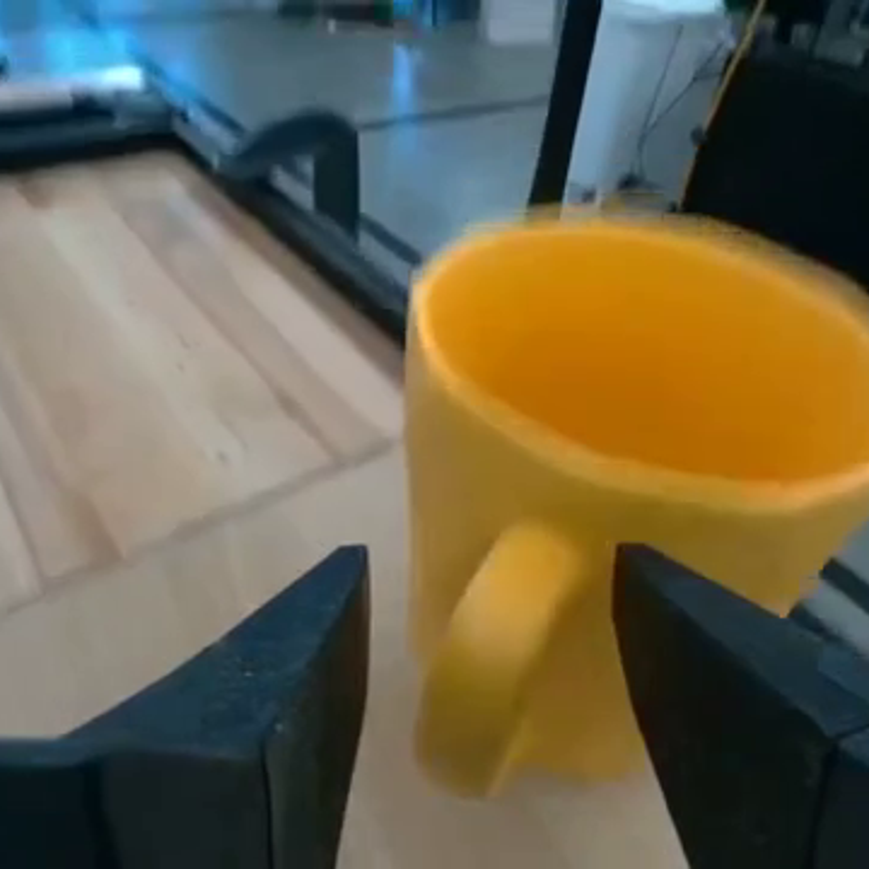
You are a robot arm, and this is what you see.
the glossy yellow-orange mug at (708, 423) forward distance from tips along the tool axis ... 7 centimetres
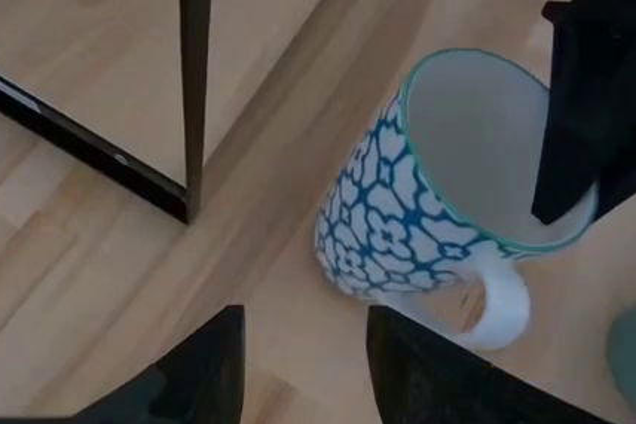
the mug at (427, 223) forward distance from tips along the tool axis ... 6 centimetres
